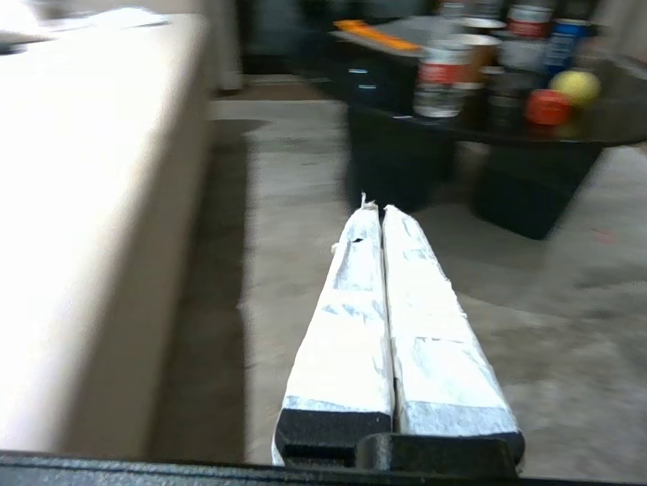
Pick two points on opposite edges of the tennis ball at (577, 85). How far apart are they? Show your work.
Actual span ≈ 8.3 cm
Opposite edges: (560, 73), (595, 98)
Apparent span = √((595 − 560)² + (98 − 73)²) = 43 px
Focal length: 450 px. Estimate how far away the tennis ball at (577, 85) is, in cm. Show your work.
Distance from the camera = focal length × actual span ÷ apparent span = 450 × 8.3 ÷ 43 = 86.9 cm
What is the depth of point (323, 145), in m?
1.645
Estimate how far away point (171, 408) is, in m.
0.812
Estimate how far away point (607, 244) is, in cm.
125.6
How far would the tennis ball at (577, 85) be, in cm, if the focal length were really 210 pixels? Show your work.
Distance from the camera = focal length × actual span ÷ apparent span = 210 × 8.3 ÷ 43 = 40.5 cm
